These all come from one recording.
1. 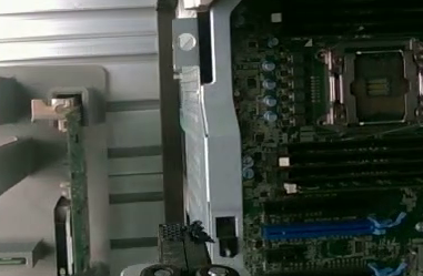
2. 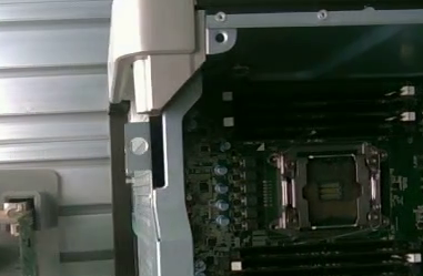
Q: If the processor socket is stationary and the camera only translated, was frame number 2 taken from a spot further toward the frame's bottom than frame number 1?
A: no
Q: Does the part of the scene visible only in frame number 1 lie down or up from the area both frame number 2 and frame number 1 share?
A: down
